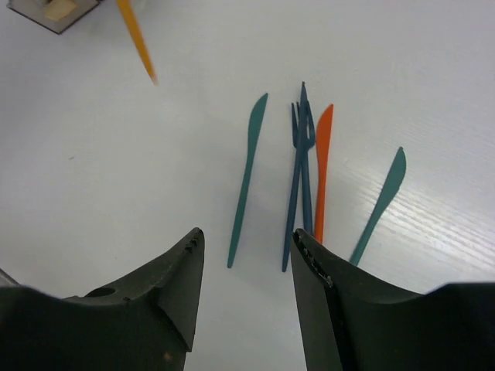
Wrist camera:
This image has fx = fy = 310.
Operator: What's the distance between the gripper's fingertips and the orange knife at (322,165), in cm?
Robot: 17.4
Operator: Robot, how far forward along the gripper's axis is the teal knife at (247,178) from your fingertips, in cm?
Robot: 14.1
